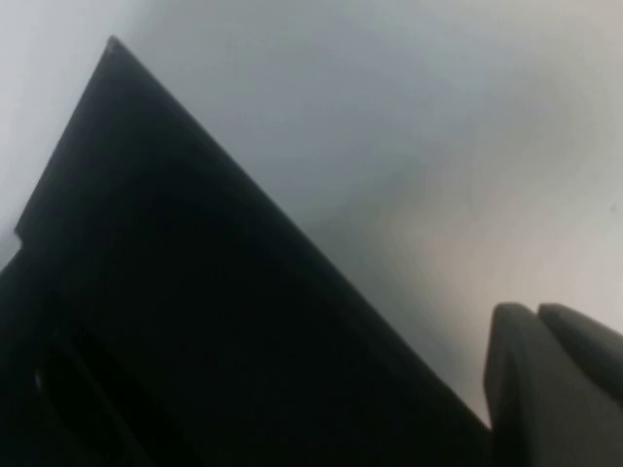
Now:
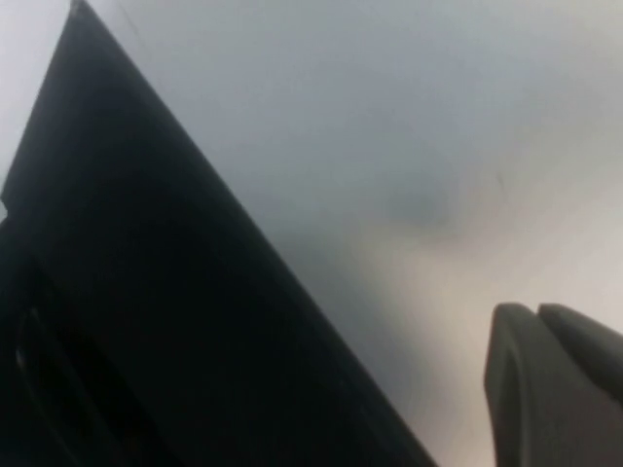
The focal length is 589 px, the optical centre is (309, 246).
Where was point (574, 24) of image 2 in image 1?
[529, 70]
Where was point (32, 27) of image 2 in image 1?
[42, 86]
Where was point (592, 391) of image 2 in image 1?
on the gripper
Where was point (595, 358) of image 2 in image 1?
on the gripper
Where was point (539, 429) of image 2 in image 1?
on the gripper
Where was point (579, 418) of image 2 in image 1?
on the gripper
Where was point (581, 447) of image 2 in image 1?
on the gripper
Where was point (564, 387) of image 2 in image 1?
on the gripper
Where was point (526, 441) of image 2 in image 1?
on the gripper
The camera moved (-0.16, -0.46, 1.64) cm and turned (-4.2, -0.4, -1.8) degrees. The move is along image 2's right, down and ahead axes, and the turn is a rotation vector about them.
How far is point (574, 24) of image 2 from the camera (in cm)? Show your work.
Same point in image 1: (529, 70)
Lens distortion: small
With the camera's turn undone = (529, 70) rotated by (4.2, 0.4, 1.8) degrees = (545, 29)
Parallax in x = 545 - 574 = -29 px
Pixels from centre = 545 - 309 = 236 px
Depth = (focal length * move right - pixels from centre * move ahead) / parallax = (589 * (-0.16) - 236 * 1.64) / (-29) = (-94.24 - 387.04) / (-29) = -481.28 / (-29) = 16.6 cm
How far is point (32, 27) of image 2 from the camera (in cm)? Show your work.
Same point in image 1: (42, 86)
Lens distortion: small
With the camera's turn undone = (42, 86) rotated by (4.2, 0.4, 1.8) degrees = (47, 31)
Parallax in x = 47 - 32 = 15 px
Pixels from centre = 47 - 309 = -262 px
Depth = (focal length * move right - pixels from centre * move ahead) / parallax = (589 * (-0.16) - (-262) * 1.64) / 15 = (-94.24 - (-429.68)) / 15 = 335.44 / 15 = 22.4 cm
